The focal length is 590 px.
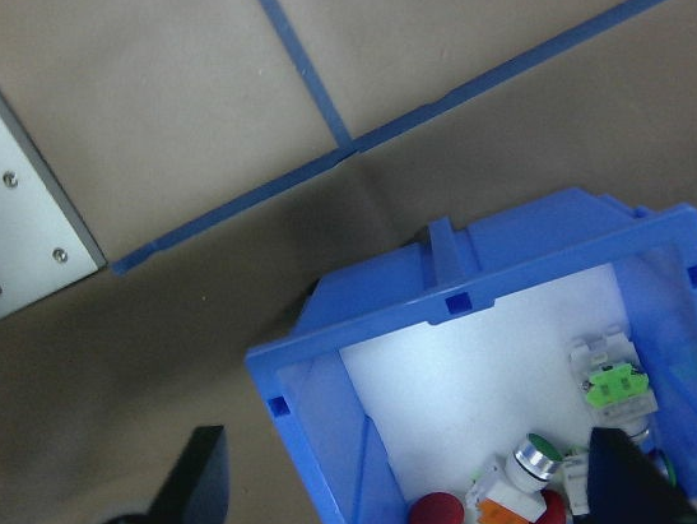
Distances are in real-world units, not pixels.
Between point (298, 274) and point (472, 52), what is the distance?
182mm

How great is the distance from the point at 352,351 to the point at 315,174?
0.12 metres

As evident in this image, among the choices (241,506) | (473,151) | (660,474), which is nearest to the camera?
(660,474)

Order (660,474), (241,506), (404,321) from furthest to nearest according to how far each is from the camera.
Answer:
(241,506) > (404,321) > (660,474)

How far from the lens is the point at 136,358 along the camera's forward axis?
0.44m

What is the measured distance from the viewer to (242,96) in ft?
1.24

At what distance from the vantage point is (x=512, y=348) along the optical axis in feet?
1.25

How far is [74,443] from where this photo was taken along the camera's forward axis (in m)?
0.46

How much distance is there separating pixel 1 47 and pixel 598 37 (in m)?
0.38

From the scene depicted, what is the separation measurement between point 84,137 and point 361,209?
0.635 feet

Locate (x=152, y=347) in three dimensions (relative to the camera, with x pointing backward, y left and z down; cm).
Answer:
(-43.4, 14.4, 6.3)

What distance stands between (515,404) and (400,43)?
24.3 cm

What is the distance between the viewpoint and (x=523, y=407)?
1.281 ft

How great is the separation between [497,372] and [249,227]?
7.55 inches

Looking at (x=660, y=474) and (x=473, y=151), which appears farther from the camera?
(x=473, y=151)

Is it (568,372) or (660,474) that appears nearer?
(660,474)

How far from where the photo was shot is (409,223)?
390 millimetres

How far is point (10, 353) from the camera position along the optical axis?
448 mm

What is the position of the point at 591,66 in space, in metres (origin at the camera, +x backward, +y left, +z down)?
(-0.351, -0.146, -0.117)

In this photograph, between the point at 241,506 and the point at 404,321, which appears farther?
the point at 241,506

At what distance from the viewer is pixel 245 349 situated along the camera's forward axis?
42.7 cm

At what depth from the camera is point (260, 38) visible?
0.37 metres

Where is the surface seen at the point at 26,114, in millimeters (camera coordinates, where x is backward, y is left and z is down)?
(-397, 218, -100)
